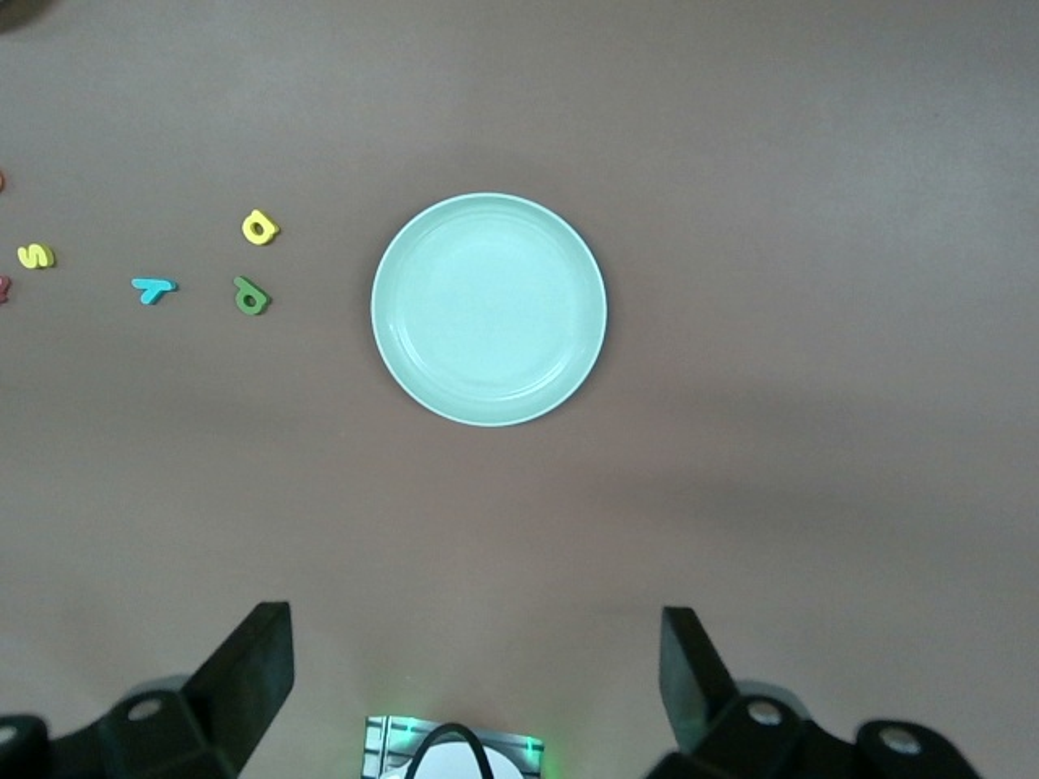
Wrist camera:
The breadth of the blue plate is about 199 millimetres.
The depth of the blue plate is 547 millimetres.
